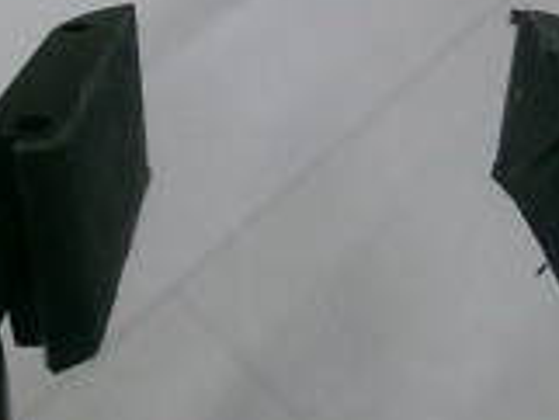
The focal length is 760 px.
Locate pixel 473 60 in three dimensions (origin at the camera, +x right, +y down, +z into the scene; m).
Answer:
(0.054, -0.042, 0.207)

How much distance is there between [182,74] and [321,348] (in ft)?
0.275

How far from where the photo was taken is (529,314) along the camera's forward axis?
0.171 meters

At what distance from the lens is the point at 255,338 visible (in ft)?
0.547

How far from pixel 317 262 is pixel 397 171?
0.106 feet

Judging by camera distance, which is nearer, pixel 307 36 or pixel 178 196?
pixel 178 196

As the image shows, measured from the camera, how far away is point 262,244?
0.585 feet

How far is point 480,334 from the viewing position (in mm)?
168

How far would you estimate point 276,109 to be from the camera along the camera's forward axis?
19.8 cm

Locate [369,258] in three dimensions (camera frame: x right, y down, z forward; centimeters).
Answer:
(2.1, 1.1, 17.7)

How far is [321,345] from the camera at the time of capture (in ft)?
0.547

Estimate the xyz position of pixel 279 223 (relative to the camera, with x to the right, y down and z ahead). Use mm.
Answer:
(0, 3, 181)

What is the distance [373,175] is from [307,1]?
0.062 metres

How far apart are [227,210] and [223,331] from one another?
3.0 cm

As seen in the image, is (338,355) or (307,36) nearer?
(338,355)

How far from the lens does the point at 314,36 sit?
0.211 metres

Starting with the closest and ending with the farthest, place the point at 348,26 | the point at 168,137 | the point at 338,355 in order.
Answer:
1. the point at 338,355
2. the point at 168,137
3. the point at 348,26

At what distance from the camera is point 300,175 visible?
0.616ft

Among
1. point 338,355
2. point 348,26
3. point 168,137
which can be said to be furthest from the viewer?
point 348,26

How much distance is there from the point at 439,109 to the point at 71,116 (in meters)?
0.134

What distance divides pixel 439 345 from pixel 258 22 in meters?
0.104

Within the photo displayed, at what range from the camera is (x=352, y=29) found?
0.696ft
